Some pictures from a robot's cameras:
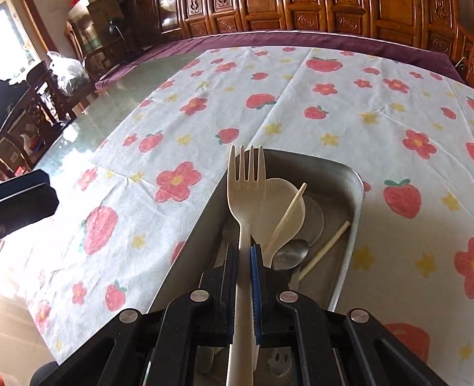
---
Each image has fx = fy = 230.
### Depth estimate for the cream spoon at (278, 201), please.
About 7.9 inches

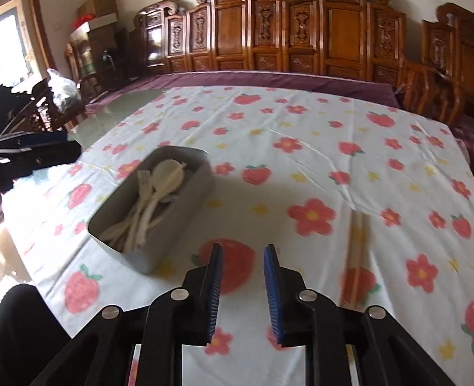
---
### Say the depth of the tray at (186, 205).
About 12.4 inches

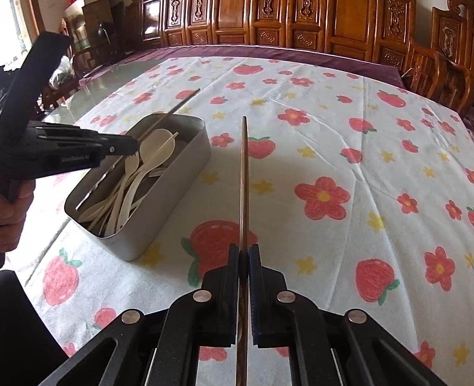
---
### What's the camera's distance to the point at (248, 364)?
About 6.2 inches

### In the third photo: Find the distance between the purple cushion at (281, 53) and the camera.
About 38.3 inches

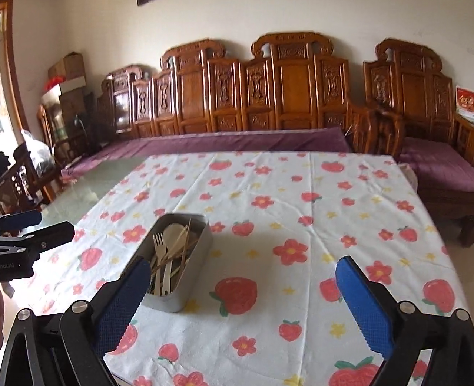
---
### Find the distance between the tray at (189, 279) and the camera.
About 14.4 inches

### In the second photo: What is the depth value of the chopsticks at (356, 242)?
About 10.5 inches

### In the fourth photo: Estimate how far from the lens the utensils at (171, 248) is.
About 17.6 inches

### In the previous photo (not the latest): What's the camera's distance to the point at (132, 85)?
About 23.7 inches

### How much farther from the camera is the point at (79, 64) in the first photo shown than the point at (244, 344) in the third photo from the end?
40.6 inches

